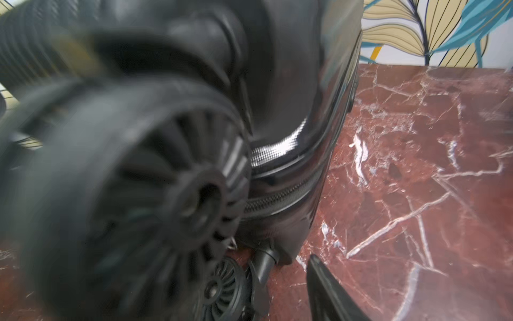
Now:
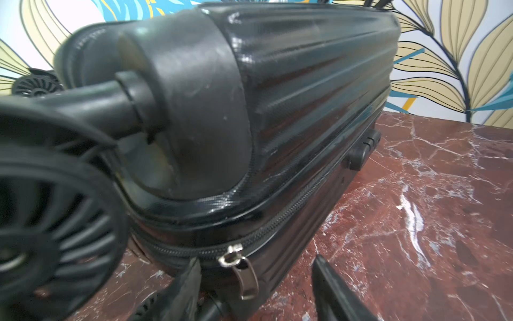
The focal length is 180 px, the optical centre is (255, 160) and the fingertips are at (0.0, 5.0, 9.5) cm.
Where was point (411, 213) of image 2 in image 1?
[359, 148]
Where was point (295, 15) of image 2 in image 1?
out of view
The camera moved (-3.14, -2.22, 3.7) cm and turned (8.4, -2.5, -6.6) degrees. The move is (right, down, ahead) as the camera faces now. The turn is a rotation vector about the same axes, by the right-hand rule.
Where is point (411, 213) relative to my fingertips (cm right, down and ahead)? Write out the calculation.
Same point in image 1: (359, 148)
Lens distortion: small
Without the rotation = (359, 148) rotated by (-8.4, 2.5, 6.6) degrees = (370, 187)
Parallax in x = 370 - 411 = -41 px
Pixels from centre = 370 - 255 = 115 px
Depth = (focal length * move right - pixels from centre * move ahead) / parallax = (180 * (-3.14) - 115 * 3.7) / (-41) = (-565.2 - 425.5) / (-41) = -990.7 / (-41) = 24.2 cm
Right of the camera: about 21.0 cm
Down from the camera: about 6.8 cm
Offset = (right, down, depth) - fingertips = (21.0, 6.8, 24.2) - (0.0, 5.0, 9.5) = (21.0, 1.8, 14.7) cm
Would the fingertips close on that exact spot? no
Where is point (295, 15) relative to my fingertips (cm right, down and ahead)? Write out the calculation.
Same point in image 1: out of view, so can't triangulate
Depth: about 9.6 cm
Right of the camera: about 2.1 cm
Down from the camera: about -7.2 cm
Offset = (right, down, depth) - fingertips = (2.1, -7.2, 9.6) - (0.0, 5.0, 9.5) = (2.1, -12.2, 0.1) cm
Would the fingertips close on that exact spot? no
